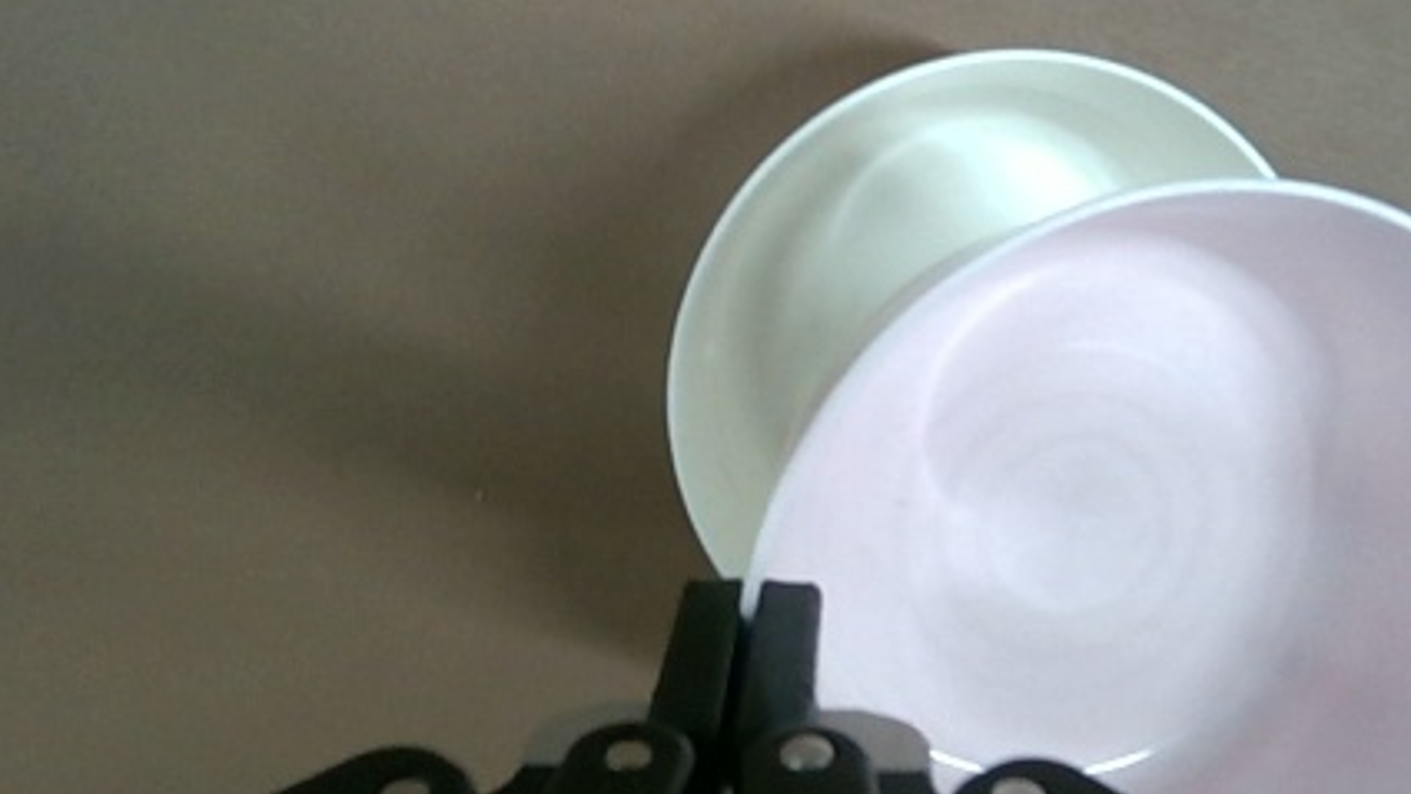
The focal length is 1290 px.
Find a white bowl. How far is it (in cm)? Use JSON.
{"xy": [957, 151], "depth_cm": 24.2}
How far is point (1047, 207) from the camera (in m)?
0.245
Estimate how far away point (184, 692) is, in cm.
25.4
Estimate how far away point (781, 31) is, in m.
0.248
